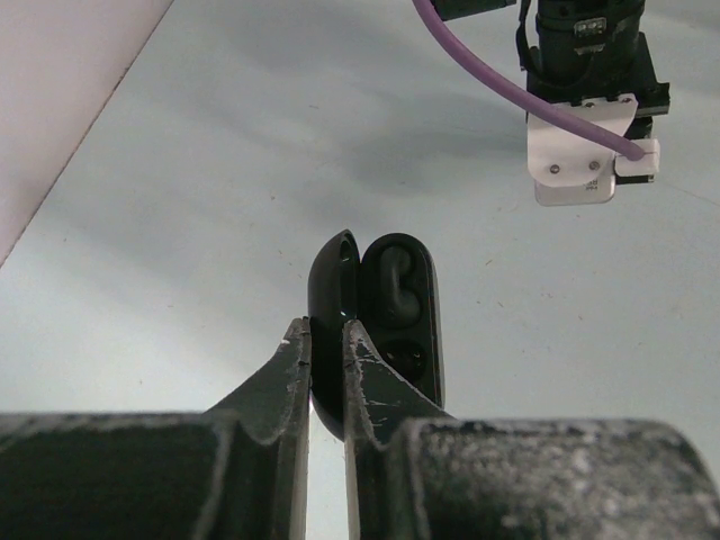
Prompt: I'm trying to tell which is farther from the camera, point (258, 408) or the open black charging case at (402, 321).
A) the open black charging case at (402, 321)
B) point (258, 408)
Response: A)

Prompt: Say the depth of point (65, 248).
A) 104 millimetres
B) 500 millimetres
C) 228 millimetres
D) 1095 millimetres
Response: B)

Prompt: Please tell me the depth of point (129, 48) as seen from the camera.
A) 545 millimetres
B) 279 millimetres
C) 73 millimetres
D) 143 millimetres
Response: A)

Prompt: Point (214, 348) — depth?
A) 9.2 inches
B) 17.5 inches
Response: B)

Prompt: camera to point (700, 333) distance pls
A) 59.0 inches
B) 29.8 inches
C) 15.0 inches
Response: C)

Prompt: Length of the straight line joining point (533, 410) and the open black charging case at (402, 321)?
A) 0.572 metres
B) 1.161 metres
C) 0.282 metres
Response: C)

